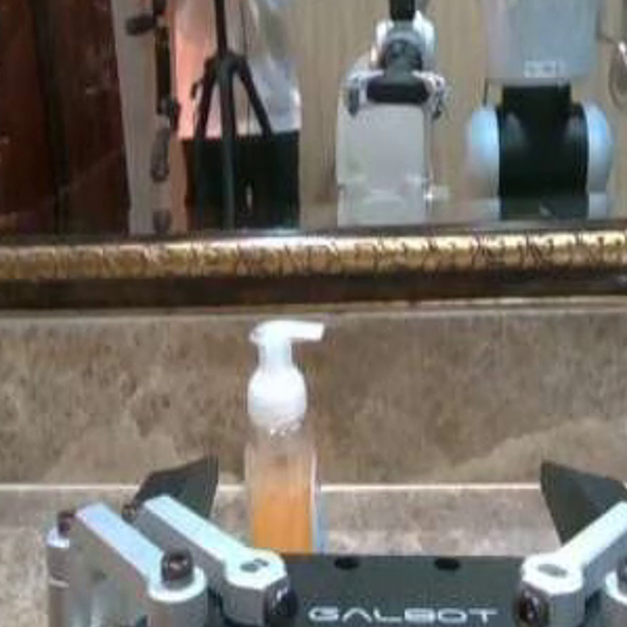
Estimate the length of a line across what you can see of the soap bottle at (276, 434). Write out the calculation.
Physical span ~ 4.3 cm
Edge pixels: (251, 434), (312, 436)
Span in pixels = sqrt((312 - 251)**2 + (436 - 434)**2) = 61 px
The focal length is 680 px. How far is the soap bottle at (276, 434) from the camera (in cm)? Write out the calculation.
Depth = focal length * physical span / span in pixels = 680 * 4.3 / 61 = 47.9 cm
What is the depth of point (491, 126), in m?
1.203
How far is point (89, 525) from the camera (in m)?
0.139
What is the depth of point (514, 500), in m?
0.573
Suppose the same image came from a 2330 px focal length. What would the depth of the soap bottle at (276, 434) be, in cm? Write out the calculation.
Depth = focal length * physical span / span in pixels = 2330 * 4.3 / 61 = 164.2 cm
